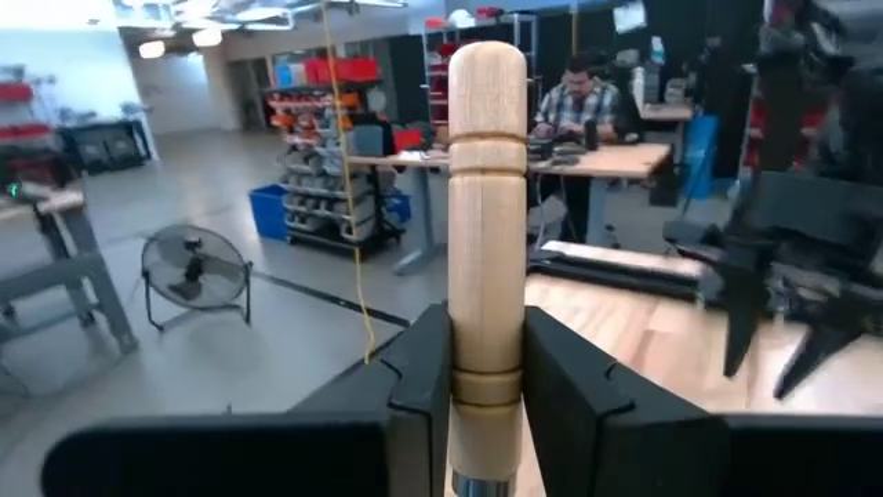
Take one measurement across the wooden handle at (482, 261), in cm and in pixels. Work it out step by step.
Physical size ≈ 1.7 cm
Endpoints: (449, 261), (524, 261)
Size in pixels = 524 - 449 = 75 px
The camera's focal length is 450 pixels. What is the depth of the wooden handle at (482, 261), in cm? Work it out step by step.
Depth = focal length * physical size / size in pixels = 450 * 1.7 / 75 = 10.2 cm
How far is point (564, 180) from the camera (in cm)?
248.6
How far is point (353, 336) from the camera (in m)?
2.461
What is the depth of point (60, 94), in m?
4.723
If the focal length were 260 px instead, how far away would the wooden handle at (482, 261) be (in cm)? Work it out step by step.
Depth = focal length * physical size / size in pixels = 260 * 1.7 / 75 = 5.9 cm
